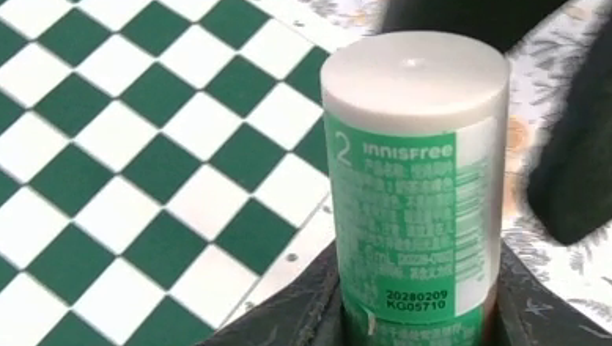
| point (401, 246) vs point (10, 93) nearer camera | Point (401, 246). |
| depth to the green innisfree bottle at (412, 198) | 8 cm. |
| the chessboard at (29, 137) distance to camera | 45 cm. |
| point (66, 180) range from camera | 44 cm. |
